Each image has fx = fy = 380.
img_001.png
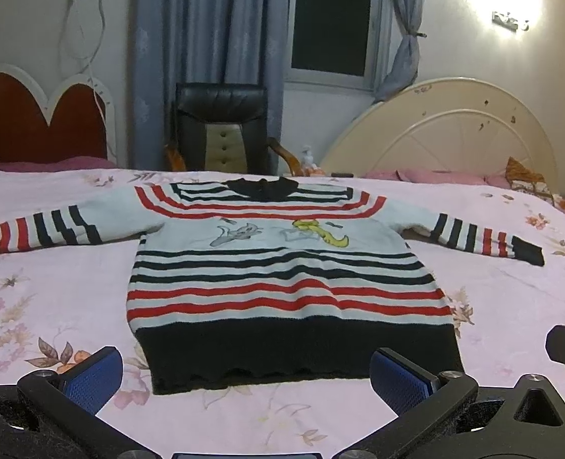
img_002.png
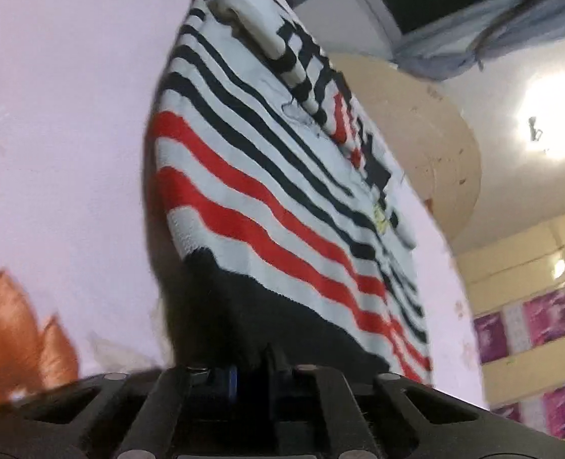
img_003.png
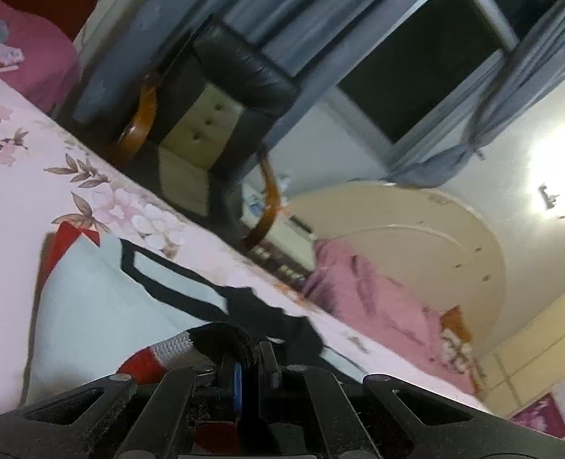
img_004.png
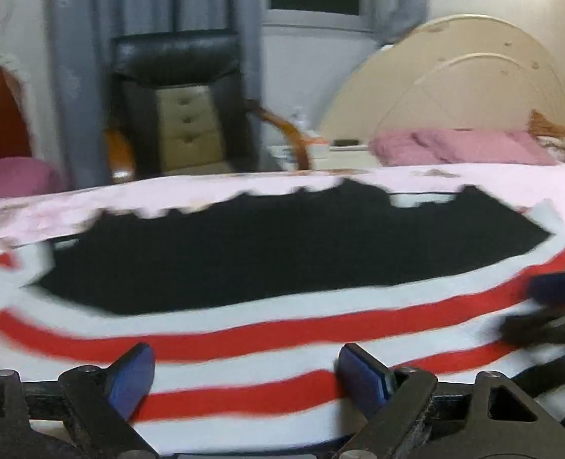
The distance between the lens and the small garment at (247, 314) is 7.3 inches.
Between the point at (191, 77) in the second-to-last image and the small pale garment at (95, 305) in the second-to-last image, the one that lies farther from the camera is the point at (191, 77) in the second-to-last image.
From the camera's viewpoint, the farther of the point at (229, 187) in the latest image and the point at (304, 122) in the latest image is the point at (304, 122) in the latest image.
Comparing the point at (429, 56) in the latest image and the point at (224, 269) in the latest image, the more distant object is the point at (429, 56) in the latest image.
